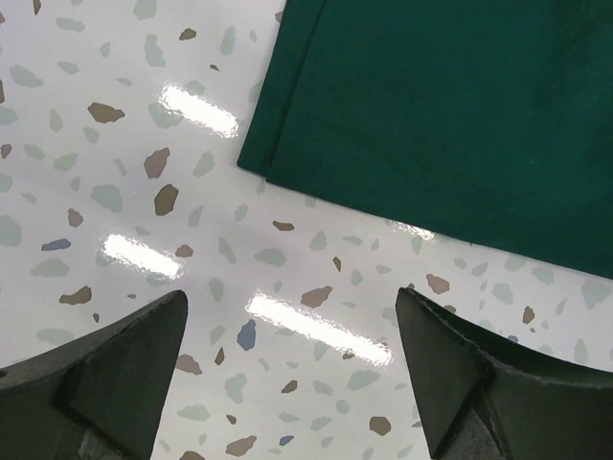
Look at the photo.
sensor-to-point [542, 210] distance: 0.27 m.
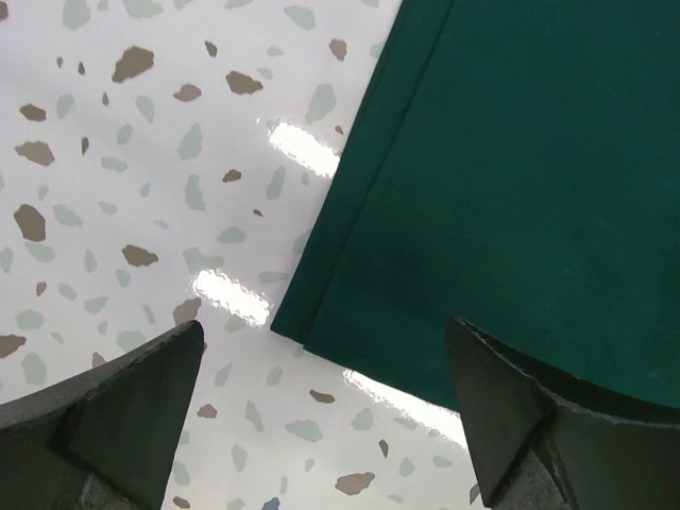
sensor-to-point [515, 442] distance: 0.09 m.
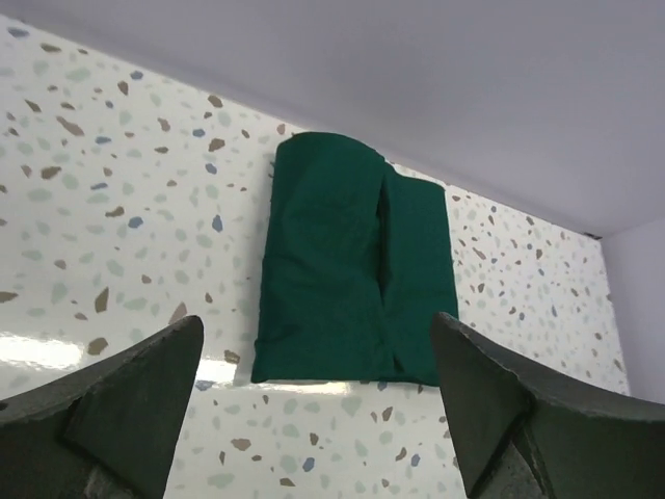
sensor-to-point [249, 264] distance: 0.49 m.
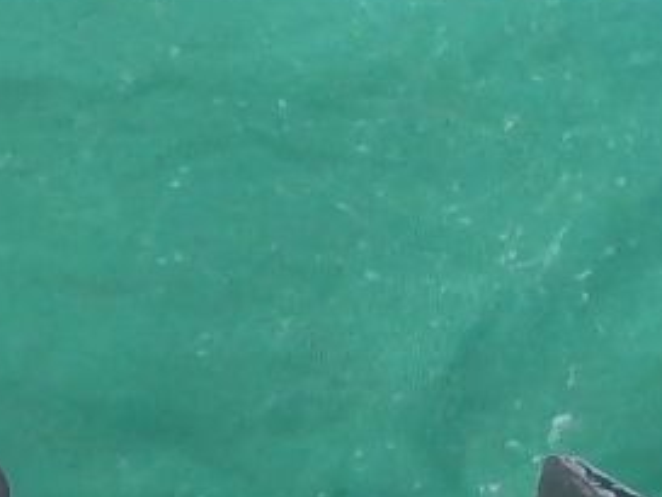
sensor-to-point [357, 83] distance: 0.27 m.
